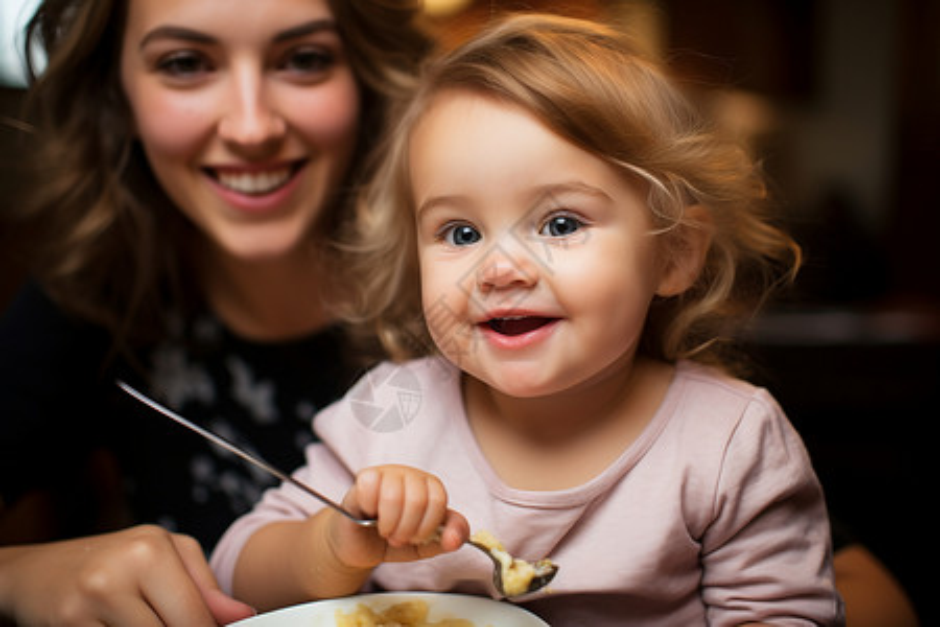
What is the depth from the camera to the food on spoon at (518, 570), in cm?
44.8
